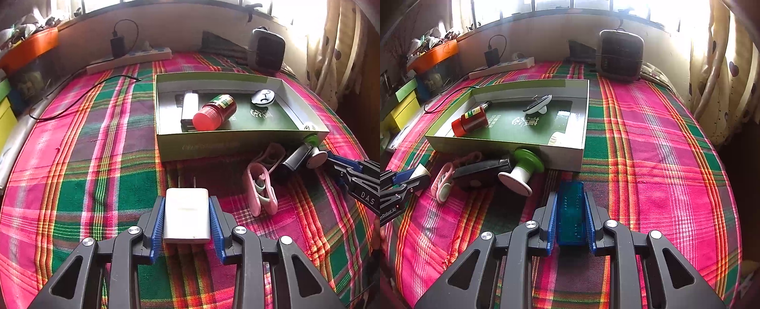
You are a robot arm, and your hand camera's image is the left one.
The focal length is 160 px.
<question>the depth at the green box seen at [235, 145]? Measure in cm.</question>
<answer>15.0 cm</answer>
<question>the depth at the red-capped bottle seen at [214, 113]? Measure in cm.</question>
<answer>15.9 cm</answer>
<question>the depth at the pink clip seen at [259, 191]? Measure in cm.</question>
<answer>12.5 cm</answer>
